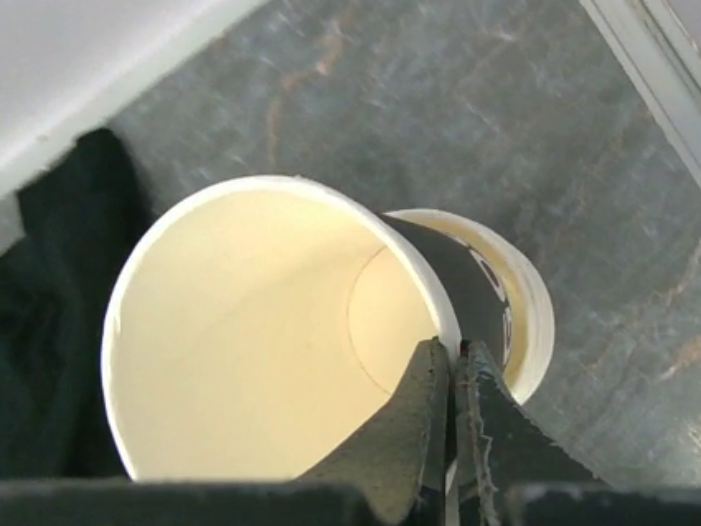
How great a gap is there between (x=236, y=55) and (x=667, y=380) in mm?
337

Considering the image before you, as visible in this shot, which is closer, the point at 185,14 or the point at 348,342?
the point at 348,342

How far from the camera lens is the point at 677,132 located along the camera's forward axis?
0.368 m

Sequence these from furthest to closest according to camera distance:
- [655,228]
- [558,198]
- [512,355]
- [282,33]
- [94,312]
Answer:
[282,33] > [94,312] > [558,198] > [655,228] > [512,355]

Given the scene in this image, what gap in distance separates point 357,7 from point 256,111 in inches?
3.63

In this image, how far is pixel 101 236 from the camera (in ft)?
1.481

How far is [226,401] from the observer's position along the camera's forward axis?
0.624 feet

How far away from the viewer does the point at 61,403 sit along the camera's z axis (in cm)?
42.1

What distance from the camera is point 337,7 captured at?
459 millimetres

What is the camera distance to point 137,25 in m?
0.499

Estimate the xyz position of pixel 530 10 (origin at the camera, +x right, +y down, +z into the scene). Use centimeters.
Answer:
(10.5, -14.7, 40.5)

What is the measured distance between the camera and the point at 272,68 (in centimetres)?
47.4

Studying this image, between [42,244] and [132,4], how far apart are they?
0.535 feet

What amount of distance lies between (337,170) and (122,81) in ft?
0.590

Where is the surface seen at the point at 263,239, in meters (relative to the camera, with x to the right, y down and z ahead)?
(-0.021, -0.006, 0.181)

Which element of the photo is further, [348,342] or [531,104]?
[531,104]

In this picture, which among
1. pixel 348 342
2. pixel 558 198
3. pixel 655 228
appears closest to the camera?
pixel 348 342

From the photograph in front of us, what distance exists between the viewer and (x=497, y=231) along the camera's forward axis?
0.402 m

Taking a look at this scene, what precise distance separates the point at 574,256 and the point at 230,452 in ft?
0.838

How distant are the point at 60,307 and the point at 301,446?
0.296 meters

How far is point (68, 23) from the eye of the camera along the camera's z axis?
47.7 cm

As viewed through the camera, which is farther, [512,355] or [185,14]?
[185,14]

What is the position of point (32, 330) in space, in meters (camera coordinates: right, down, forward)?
(-0.184, 0.040, 0.451)
